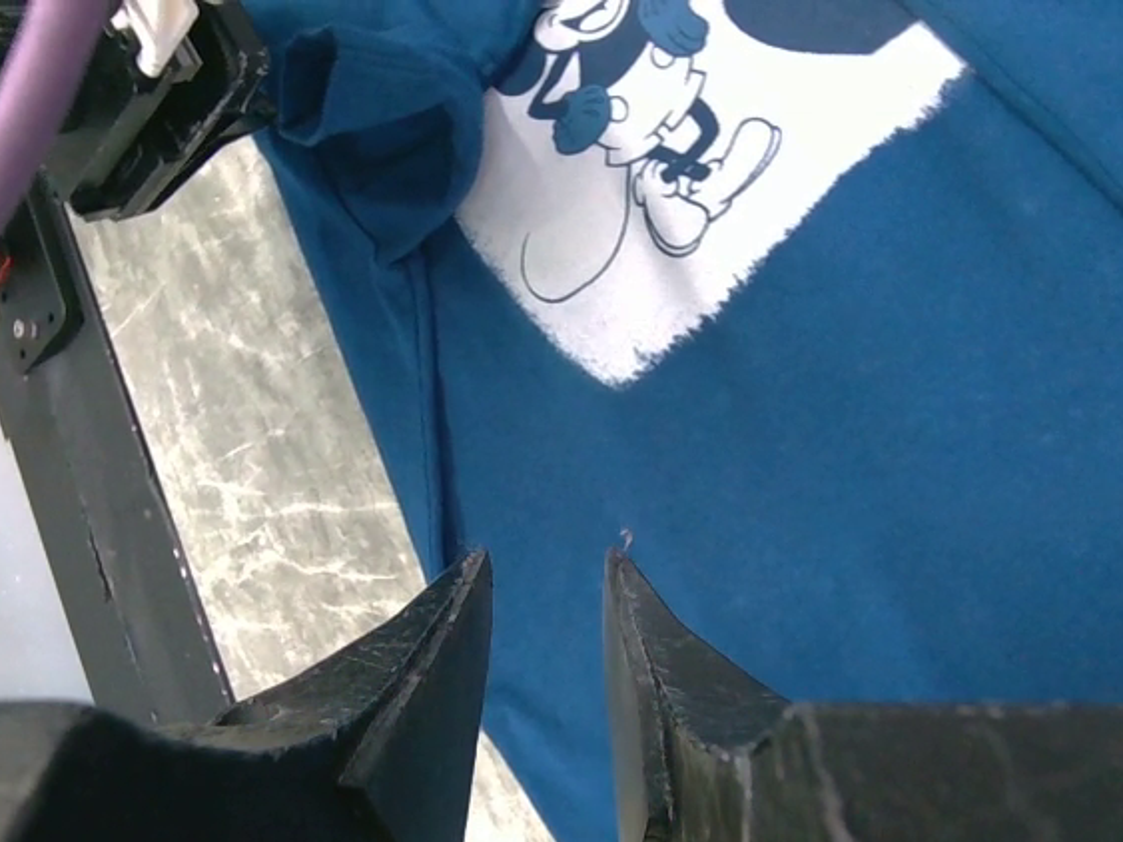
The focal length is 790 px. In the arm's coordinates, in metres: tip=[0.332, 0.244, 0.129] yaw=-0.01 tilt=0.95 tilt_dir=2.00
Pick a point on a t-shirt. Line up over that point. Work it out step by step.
T-shirt: at (798, 298)
Where the gripper would land: (743, 520)
Gap right in the picture ≈ 0.017 m
Gap up in the picture ≈ 0.067 m
Picture right, in the arm's axes = (cos(yaw), sin(yaw)) = (cos(-0.01), sin(-0.01)) = (1.000, -0.010)
Picture up, in the arm's axes = (-sin(yaw), cos(yaw)) = (0.010, 1.000)
Move = gap right * picture right + gap up * picture up = 0.017 * (1.000, -0.010) + 0.067 * (0.010, 1.000) = (0.018, 0.067) m
New position = tip + move = (0.332, 0.244) + (0.018, 0.067) = (0.350, 0.311) m
Length of the move = sqrt(0.018^2 + 0.067^2) = 0.069 m
Lined up to begin with (within 0.02 m)? 0.069 >= 0.02, so no
